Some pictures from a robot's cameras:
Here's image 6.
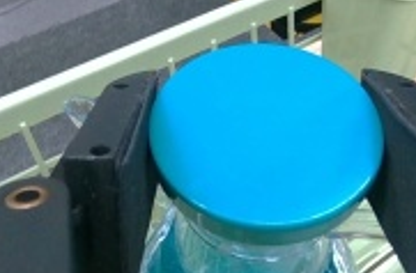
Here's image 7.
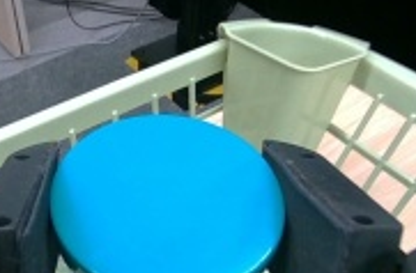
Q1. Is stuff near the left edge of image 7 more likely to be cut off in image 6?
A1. no

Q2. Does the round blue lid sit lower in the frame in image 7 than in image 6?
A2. yes

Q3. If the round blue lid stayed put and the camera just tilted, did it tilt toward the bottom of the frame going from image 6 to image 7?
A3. no

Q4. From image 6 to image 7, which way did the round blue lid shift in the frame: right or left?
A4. left

